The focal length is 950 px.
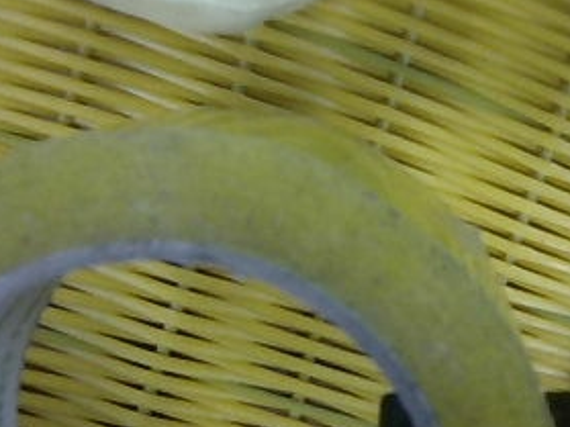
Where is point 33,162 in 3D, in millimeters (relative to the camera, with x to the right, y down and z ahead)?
(-32, -7, 125)

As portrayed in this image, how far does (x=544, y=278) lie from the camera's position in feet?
0.746

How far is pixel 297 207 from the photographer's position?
0.120 meters

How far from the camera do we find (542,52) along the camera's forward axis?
0.211 m

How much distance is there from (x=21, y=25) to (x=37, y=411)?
0.093 metres

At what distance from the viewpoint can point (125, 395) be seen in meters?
0.243

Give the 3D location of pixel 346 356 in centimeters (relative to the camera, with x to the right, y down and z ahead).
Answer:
(1.5, 3.5, 23.8)

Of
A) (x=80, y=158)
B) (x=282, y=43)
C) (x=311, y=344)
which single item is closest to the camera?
(x=80, y=158)

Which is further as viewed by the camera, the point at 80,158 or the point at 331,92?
the point at 331,92

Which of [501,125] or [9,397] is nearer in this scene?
[9,397]

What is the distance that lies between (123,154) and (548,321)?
0.466 ft

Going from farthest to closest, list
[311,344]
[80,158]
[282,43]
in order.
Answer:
[311,344]
[282,43]
[80,158]

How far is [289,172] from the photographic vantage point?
0.394 ft

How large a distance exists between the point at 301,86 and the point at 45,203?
0.101 m

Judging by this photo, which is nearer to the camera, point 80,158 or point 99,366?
point 80,158

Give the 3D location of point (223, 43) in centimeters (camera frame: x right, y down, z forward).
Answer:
(-1.4, -3.8, 21.2)

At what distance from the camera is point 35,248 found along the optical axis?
12.6 cm

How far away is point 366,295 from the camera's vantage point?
0.122m

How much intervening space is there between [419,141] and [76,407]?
10.6 centimetres

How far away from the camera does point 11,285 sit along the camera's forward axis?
0.128m

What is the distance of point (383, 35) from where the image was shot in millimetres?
210

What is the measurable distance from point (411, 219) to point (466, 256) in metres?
0.015

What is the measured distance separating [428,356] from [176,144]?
0.042m
